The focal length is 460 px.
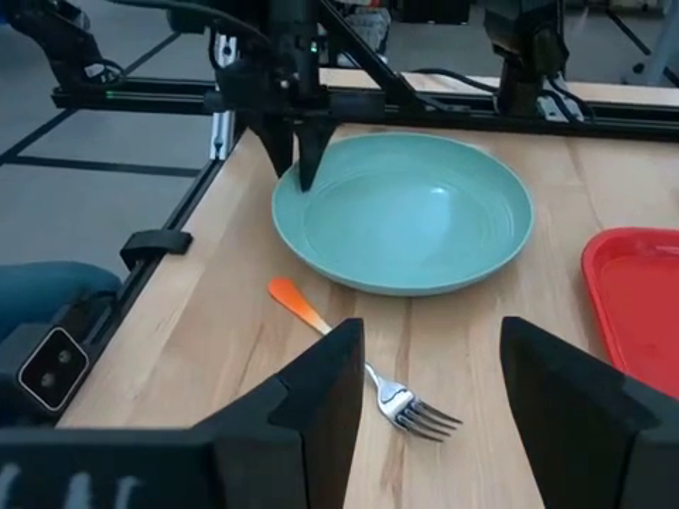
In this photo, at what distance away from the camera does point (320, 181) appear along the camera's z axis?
47.7 cm

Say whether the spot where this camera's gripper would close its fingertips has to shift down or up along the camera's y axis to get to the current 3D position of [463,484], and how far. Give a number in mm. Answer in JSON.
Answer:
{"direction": "down", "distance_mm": 118}

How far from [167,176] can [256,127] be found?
6.506 ft

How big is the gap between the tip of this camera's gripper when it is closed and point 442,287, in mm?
242

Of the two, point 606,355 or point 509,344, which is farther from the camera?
point 606,355

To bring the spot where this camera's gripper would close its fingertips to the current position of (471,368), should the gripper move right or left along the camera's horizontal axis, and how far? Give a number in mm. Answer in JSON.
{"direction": "right", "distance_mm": 74}

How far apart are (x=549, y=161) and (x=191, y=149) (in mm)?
2243

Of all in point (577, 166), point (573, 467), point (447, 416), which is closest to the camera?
point (573, 467)

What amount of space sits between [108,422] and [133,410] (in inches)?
0.62

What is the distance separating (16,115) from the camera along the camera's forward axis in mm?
2899

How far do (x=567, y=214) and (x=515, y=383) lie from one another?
41.1 cm

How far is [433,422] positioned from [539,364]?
0.764 ft

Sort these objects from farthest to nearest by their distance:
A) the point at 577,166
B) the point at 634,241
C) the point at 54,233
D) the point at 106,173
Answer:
the point at 106,173 > the point at 54,233 > the point at 577,166 > the point at 634,241

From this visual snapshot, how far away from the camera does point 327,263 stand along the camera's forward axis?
0.398 meters

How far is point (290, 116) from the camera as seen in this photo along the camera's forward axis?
42.9 centimetres

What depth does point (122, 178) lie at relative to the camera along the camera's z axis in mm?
2278

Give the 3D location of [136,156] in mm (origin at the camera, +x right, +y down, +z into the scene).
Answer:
(-1029, -504, 2444)

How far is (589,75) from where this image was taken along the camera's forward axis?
2.789 m

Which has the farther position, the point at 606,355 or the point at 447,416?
the point at 606,355

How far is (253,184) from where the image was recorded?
1.674 ft

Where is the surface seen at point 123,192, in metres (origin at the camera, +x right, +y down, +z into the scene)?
(-0.975, -0.281, 2.184)

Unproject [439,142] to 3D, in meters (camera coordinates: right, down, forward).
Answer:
(0.112, -0.125, 0.499)

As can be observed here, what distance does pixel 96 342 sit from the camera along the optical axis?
13.88 inches

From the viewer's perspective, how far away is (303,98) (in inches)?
16.34

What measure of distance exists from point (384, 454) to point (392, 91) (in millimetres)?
445

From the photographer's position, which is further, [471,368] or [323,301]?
[323,301]

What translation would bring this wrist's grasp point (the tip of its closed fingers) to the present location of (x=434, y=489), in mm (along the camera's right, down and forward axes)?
(35, 120, 155)
